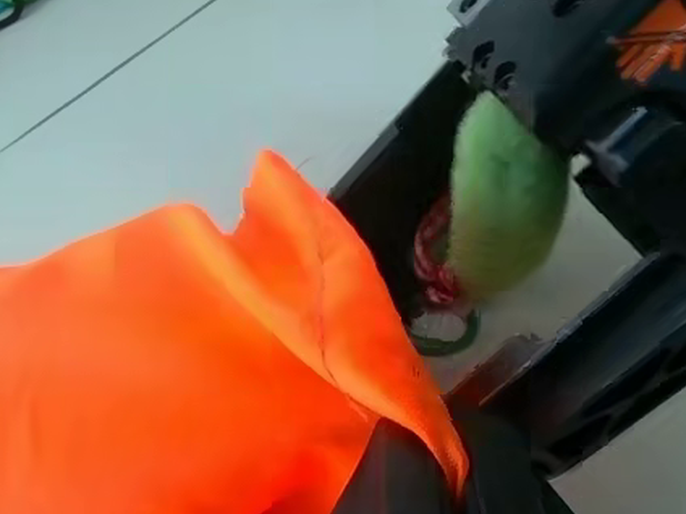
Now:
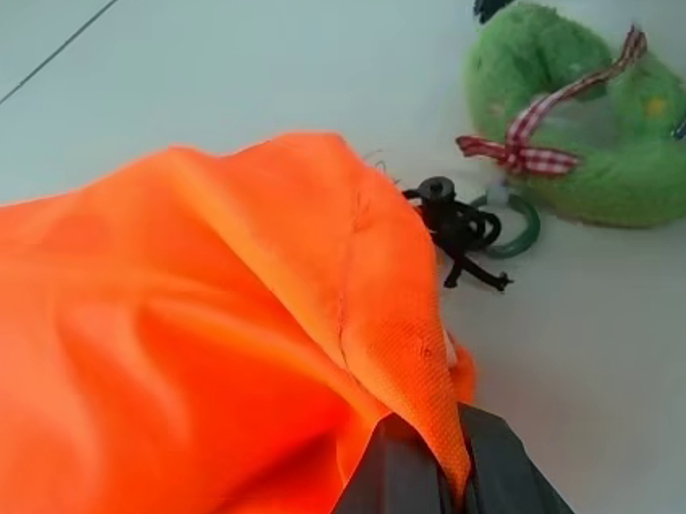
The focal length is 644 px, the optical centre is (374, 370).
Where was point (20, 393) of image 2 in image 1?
out of view
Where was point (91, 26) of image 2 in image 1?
[119, 72]
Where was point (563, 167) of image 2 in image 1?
moved
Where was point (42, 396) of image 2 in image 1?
out of view
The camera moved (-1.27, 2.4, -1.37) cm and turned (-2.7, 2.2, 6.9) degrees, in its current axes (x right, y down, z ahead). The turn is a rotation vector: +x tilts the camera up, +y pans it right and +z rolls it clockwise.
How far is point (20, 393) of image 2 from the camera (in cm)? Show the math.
In image 1: out of view, so can't triangulate
Estimated depth ~ 14.6 cm
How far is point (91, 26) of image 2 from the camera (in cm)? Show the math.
In image 1: (119, 72)
Lens distortion: too large to triangulate
Estimated depth ~ 28.4 cm
